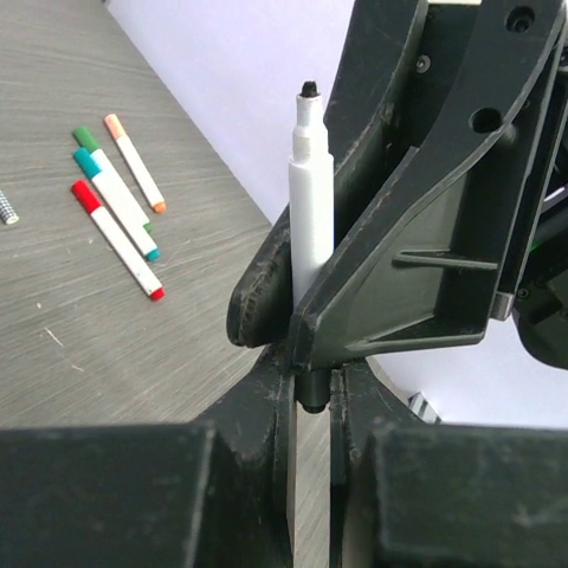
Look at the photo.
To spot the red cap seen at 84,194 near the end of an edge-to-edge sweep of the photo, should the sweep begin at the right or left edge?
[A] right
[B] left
[A]
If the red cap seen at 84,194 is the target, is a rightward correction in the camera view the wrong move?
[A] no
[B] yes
[B]
